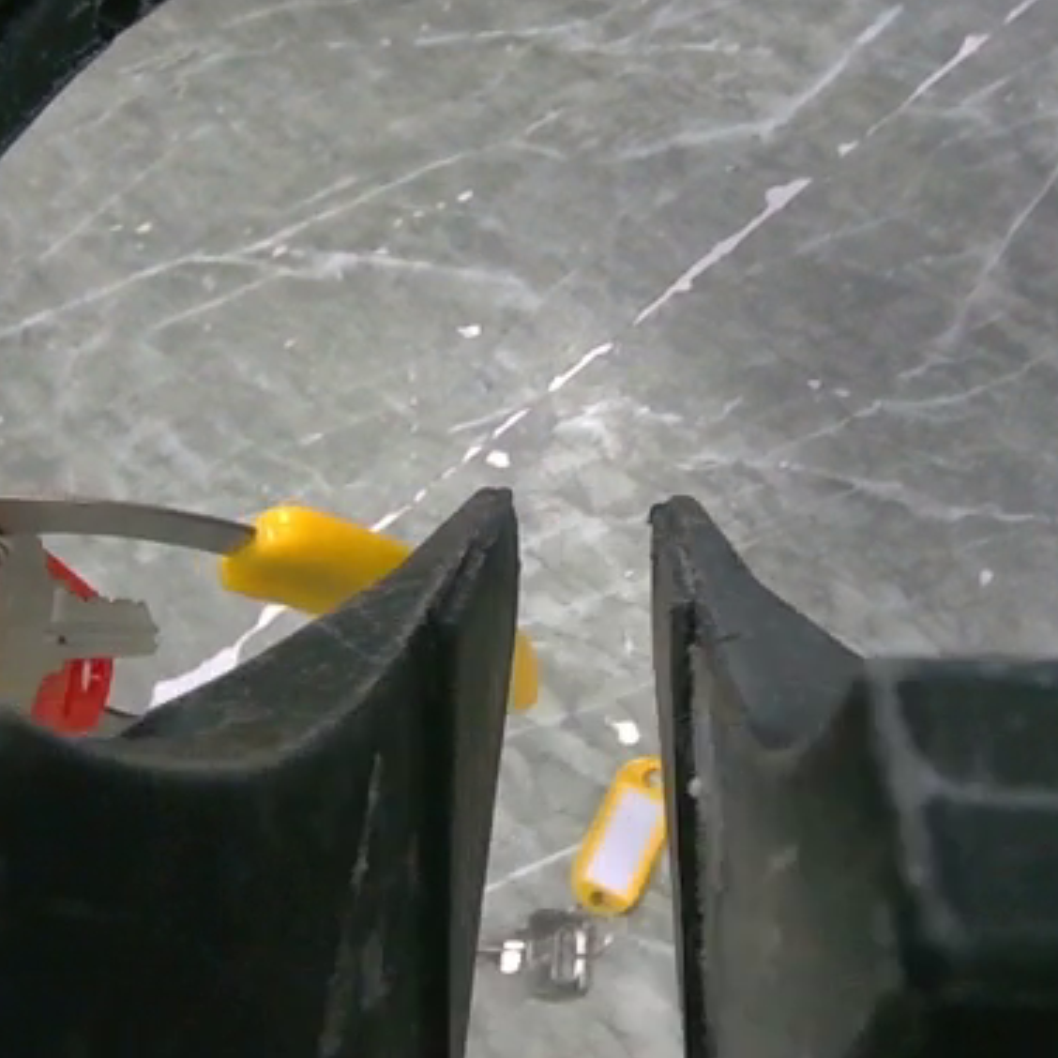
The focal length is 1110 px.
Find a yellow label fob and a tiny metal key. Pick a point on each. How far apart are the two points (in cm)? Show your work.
Yellow label fob: pixel (623, 837), depth ~ 34.0 cm
Tiny metal key: pixel (544, 949), depth ~ 32.8 cm
Offset across the image ~ 3.7 cm
Depth offset = 34.0 - 32.8 = 1.2 cm
Distance = sqrt(offset across the image**2 + depth offset**2) = sqrt(3.7**2 + 1.2**2) = 3.9 cm
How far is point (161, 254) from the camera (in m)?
0.48
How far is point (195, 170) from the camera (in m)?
0.50
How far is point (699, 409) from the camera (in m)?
0.42
